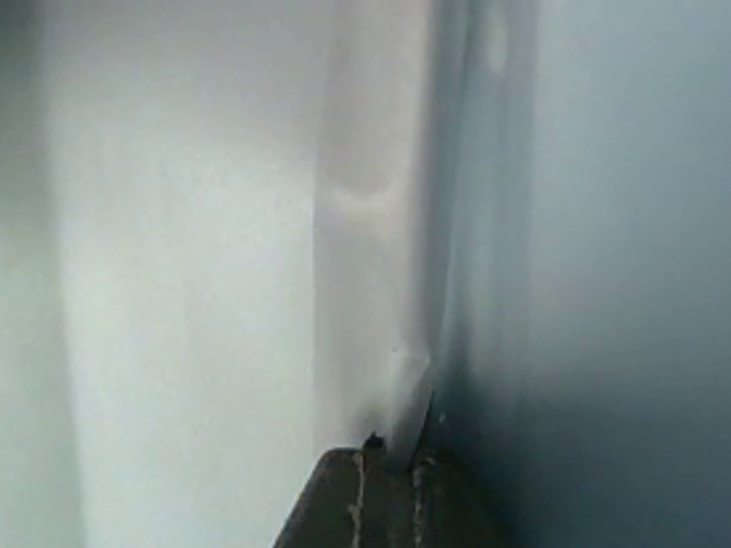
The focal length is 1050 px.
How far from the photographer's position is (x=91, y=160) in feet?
0.316

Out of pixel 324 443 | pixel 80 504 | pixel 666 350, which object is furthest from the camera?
pixel 80 504

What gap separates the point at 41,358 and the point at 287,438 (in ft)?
0.100

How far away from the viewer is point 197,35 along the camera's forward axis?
0.085 meters

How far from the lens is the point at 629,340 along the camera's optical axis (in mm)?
73

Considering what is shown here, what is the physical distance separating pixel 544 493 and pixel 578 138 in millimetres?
30

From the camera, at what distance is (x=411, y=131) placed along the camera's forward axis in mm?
77

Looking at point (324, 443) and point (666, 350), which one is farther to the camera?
point (324, 443)

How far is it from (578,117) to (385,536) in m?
0.033

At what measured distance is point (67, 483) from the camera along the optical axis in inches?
4.51

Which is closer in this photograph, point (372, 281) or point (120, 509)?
point (372, 281)

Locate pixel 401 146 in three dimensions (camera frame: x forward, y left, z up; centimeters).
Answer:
(7.8, -0.3, 1.0)

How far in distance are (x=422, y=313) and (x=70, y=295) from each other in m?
0.040

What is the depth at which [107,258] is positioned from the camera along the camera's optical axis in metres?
0.100

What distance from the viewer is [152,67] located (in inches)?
3.48

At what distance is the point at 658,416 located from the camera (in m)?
0.074

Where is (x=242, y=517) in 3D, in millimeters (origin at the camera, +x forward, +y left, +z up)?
(103, 12, -23)

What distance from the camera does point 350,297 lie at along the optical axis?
3.38 inches

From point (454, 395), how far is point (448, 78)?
0.087ft

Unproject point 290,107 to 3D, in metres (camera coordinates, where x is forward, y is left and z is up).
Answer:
(0.083, 0.006, 0.013)

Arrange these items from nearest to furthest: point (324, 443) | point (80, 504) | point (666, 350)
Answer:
point (666, 350) < point (324, 443) < point (80, 504)

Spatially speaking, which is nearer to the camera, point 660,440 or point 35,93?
point 660,440

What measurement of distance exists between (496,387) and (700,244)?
22 millimetres
